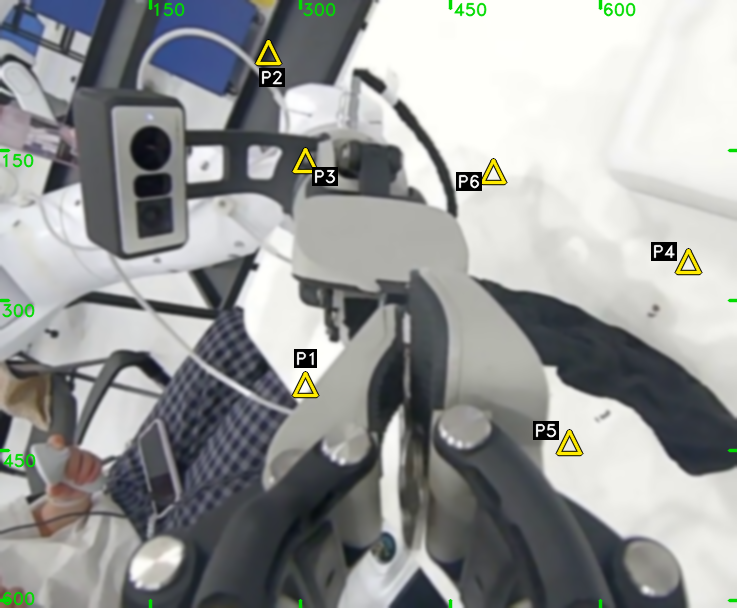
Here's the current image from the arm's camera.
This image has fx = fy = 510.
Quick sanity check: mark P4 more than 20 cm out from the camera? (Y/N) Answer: Y
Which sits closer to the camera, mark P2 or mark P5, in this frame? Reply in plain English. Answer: Of the two, mark P2 and mark P5, the one nearest the camera is mark P5.
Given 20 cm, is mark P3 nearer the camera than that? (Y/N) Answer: N
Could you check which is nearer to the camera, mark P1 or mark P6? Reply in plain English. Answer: Comparing how far mark P1 and mark P6 are from the camera, the nearer is mark P6.
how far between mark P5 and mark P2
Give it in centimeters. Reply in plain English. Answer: Straight-line distance, mark P5 to mark P2: 123.3 cm.
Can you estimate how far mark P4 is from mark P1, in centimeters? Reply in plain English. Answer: Mark P1 and mark P4 are 42.1 cm apart.
